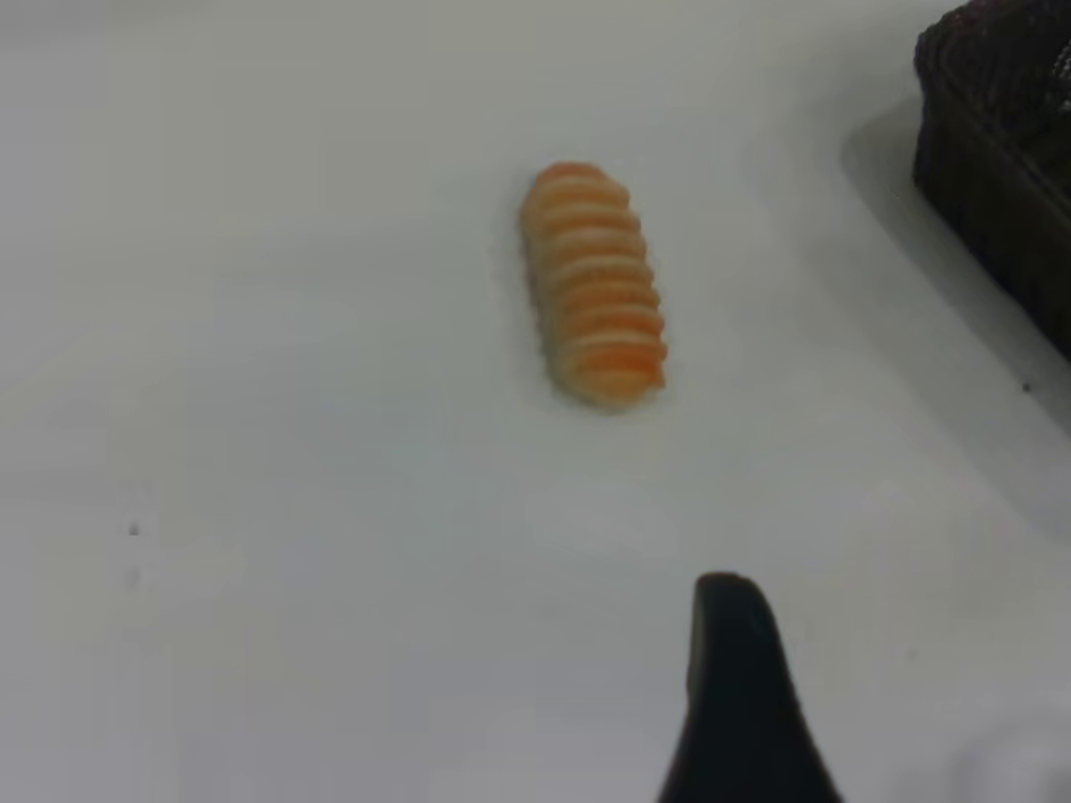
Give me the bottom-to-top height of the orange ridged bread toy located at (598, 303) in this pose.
39 mm
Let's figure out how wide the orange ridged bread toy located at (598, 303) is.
63 mm
